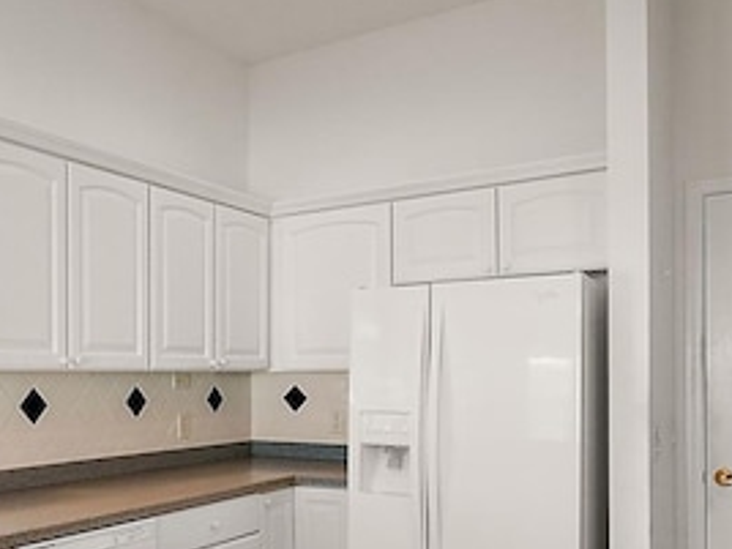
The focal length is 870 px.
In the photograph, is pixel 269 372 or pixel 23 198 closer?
pixel 23 198

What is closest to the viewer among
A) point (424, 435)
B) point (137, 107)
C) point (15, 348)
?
point (15, 348)

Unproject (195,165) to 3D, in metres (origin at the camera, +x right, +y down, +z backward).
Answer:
(-0.85, -0.53, -4.30)

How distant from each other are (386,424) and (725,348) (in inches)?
54.2

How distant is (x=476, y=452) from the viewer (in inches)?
125

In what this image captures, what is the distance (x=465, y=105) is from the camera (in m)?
4.30

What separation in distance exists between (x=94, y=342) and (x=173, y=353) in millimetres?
501

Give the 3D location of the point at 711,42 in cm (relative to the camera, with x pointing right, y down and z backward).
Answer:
(129, -87, -390)

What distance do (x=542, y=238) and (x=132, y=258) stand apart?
164cm

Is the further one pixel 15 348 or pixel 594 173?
pixel 594 173

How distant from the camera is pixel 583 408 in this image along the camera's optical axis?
10.1ft

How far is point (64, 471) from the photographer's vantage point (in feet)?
10.6

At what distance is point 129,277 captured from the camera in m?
3.27

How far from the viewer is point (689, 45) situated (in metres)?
3.93

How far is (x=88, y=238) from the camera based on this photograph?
3.07 m

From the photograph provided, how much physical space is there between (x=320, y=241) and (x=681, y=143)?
150 centimetres

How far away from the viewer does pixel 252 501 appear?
3351 mm

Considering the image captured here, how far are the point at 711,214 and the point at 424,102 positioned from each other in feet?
4.41

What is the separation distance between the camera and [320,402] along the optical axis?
4.38 metres

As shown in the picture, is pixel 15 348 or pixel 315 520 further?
pixel 315 520

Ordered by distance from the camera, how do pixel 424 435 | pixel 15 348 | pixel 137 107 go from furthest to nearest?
1. pixel 137 107
2. pixel 424 435
3. pixel 15 348

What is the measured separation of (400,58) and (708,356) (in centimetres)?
194

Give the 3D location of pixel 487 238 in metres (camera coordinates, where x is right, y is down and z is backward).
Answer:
(0.47, -0.13, -3.83)
